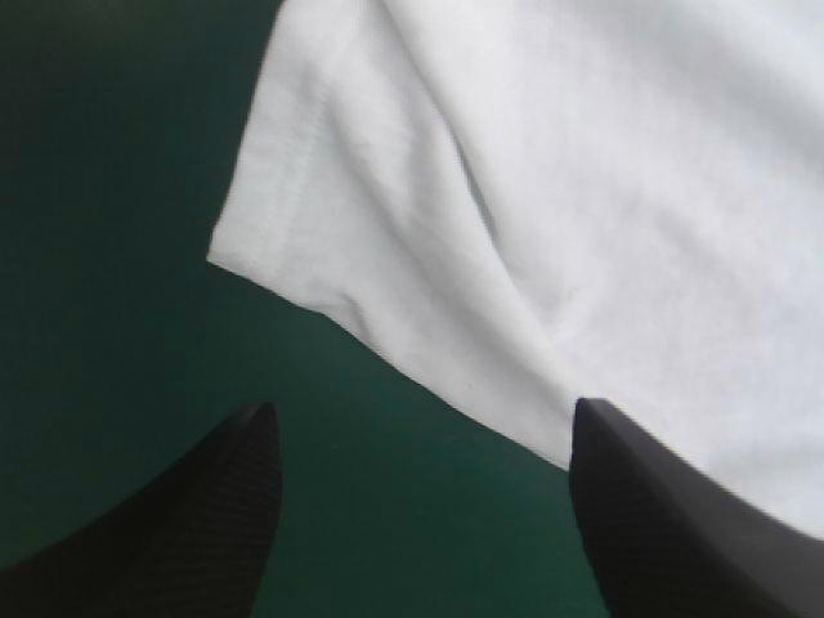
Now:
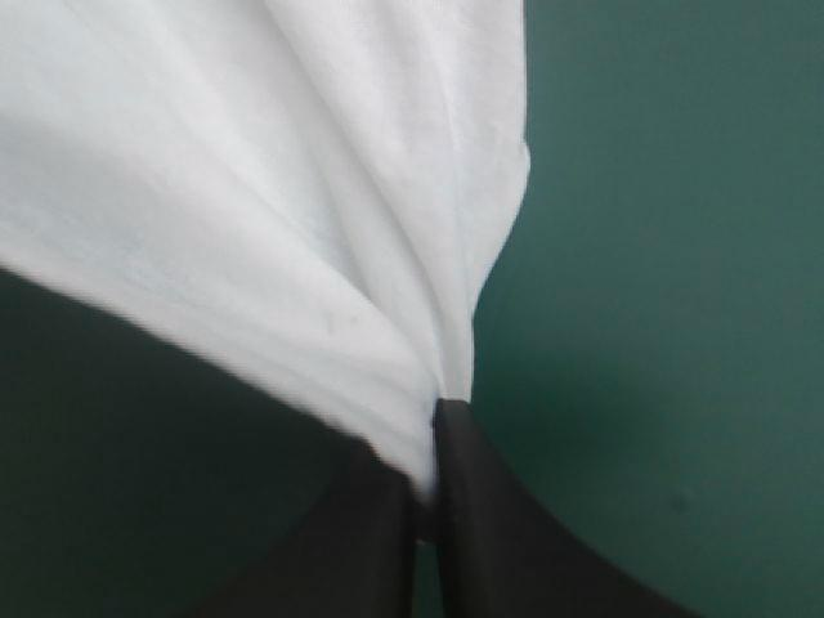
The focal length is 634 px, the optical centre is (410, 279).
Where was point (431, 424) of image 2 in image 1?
on the gripper
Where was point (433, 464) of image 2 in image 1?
on the gripper
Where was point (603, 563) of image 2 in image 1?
on the gripper
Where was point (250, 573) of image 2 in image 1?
on the gripper
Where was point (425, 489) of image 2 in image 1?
on the gripper
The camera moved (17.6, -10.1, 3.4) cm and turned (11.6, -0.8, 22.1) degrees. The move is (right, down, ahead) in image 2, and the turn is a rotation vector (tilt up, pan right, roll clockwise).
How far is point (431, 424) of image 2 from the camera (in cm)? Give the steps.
Match in image 1: it moves with the camera, so can't triangulate
Estimated depth ≈ 10.7 cm
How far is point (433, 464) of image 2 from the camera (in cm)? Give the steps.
Match in image 1: it moves with the camera, so can't triangulate
Estimated depth ≈ 10.4 cm
